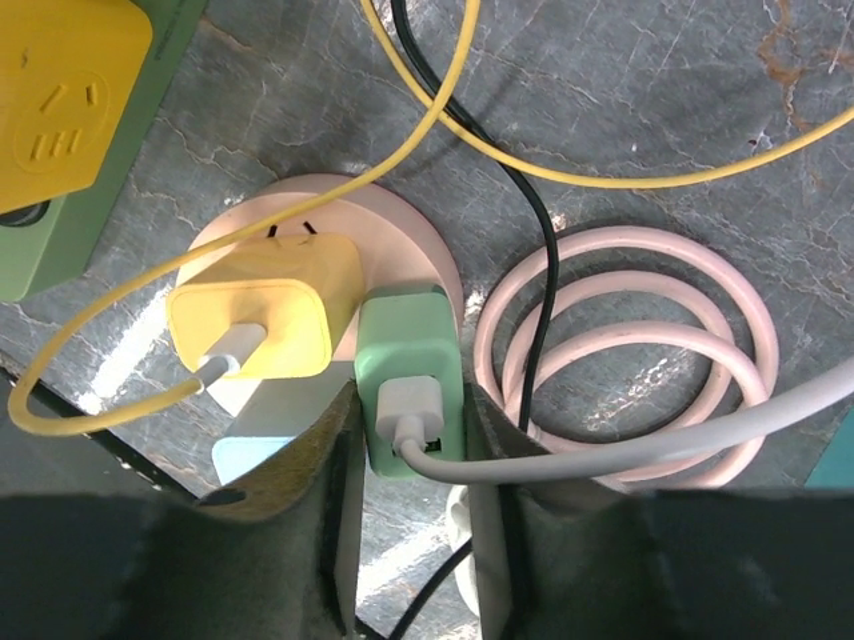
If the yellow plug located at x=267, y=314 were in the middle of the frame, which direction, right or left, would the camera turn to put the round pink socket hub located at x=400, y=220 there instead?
right
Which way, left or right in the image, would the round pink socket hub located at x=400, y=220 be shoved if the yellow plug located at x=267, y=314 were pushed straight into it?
right
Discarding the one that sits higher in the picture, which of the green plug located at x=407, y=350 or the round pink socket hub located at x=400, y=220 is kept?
the green plug
